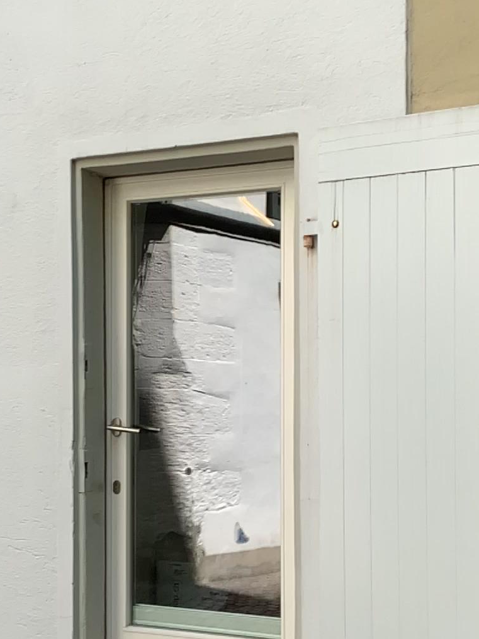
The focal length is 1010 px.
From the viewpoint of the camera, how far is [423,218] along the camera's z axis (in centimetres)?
285

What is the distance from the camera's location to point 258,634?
3.33 m

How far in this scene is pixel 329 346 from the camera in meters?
2.93

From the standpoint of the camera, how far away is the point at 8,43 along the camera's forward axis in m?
3.49

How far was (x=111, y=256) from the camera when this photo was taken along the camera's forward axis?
3.45m

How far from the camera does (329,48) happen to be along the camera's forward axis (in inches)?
120

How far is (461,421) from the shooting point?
276cm

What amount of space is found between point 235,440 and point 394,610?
1.80 metres

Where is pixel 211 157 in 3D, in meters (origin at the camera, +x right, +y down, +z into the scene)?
(-0.09, -0.51, 3.19)

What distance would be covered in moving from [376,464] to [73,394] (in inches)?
41.8

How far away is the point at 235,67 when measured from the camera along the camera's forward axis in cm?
317

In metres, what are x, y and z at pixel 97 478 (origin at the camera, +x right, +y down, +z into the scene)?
(-0.47, 0.53, 3.28)

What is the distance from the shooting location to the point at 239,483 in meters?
4.50

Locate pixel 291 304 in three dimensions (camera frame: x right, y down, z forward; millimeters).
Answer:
(161, -47, 3172)
